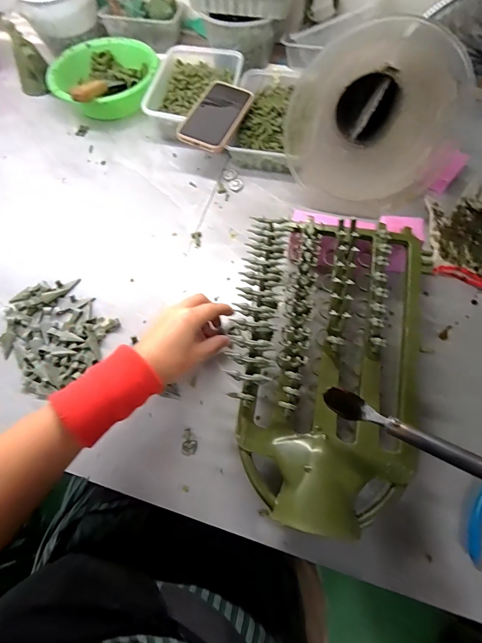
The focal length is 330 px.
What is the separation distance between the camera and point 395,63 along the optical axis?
1.491ft

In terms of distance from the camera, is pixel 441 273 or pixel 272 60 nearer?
pixel 441 273

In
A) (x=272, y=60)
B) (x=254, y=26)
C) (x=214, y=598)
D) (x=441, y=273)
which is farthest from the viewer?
(x=272, y=60)

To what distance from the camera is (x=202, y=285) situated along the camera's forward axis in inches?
18.72

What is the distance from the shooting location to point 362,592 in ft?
3.21

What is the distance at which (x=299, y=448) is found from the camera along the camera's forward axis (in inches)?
12.50

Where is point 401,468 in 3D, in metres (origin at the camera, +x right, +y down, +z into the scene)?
(0.152, 0.140, 0.316)

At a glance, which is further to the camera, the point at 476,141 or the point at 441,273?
the point at 476,141

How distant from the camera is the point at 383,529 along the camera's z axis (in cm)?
33.9

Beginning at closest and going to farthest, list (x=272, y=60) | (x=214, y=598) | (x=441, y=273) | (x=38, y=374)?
1. (x=214, y=598)
2. (x=38, y=374)
3. (x=441, y=273)
4. (x=272, y=60)

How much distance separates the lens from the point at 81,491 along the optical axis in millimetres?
500

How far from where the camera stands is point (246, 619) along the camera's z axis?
13.91 inches

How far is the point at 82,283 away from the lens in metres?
0.48

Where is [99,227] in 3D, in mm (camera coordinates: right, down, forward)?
(-230, -152, 525)

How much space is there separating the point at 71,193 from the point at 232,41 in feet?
1.44

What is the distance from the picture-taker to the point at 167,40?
711 millimetres

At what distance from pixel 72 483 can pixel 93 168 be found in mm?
540

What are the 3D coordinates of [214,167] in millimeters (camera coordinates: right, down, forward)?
(-47, -273, 579)

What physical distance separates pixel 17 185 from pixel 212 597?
0.68 metres

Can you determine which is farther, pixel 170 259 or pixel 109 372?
pixel 170 259

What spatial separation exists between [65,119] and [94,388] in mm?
622

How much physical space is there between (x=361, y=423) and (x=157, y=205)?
0.44m
